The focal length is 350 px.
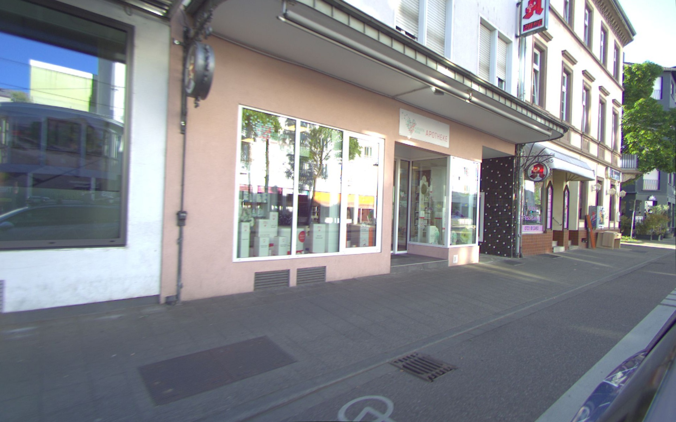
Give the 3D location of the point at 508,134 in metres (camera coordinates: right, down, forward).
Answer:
(5.01, -2.01, 9.99)

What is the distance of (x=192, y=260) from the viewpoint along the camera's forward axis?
4.71m

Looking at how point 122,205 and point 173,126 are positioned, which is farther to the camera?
point 173,126

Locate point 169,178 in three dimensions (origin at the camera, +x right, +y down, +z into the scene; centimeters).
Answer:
(-212, -36, 451)

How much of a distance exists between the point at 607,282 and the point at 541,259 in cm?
259

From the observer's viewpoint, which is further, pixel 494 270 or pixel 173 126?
pixel 494 270

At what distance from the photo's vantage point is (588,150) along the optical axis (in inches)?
616

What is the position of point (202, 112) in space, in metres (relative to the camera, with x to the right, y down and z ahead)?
(-1.78, -1.24, 4.78)

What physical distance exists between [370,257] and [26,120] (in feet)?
17.9

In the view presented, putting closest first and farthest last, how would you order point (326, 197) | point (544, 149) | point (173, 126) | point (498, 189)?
point (173, 126)
point (326, 197)
point (544, 149)
point (498, 189)

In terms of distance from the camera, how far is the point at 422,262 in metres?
7.95

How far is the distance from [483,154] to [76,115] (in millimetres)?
9086

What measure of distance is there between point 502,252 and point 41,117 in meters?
11.7

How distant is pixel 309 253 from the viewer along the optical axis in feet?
19.7

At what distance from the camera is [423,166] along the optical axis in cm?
1116

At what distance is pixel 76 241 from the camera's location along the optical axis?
389 centimetres

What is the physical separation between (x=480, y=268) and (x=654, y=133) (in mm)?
21733

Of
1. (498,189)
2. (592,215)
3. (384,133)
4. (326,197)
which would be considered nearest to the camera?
(326,197)

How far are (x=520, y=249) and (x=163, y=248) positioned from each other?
10.5 metres

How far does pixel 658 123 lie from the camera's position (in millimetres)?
21338

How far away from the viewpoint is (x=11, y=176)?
3.82 meters

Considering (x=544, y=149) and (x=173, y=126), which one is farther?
(x=544, y=149)

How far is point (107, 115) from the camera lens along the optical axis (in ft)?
14.5
